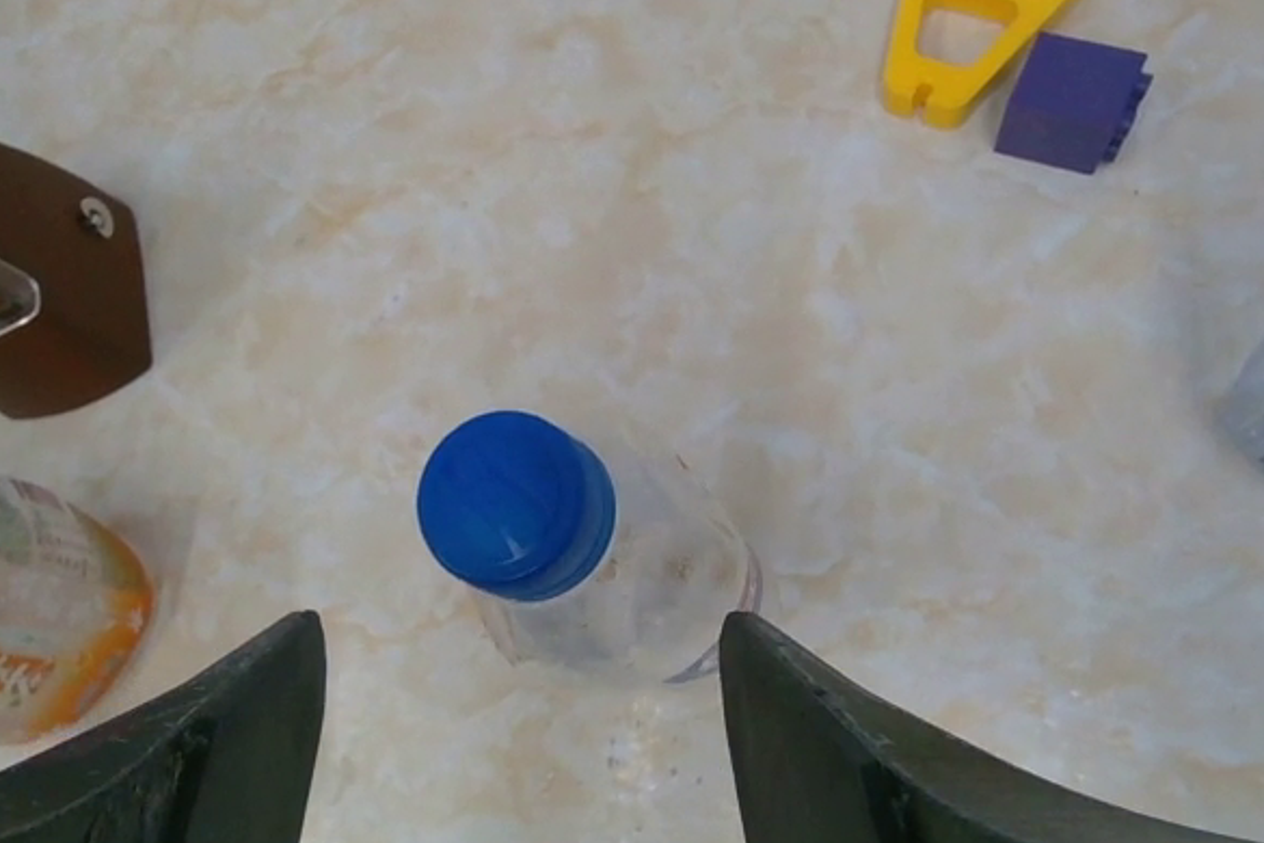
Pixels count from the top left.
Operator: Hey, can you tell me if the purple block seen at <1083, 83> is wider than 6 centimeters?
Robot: No.
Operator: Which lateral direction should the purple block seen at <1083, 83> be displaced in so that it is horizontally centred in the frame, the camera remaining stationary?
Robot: Left.
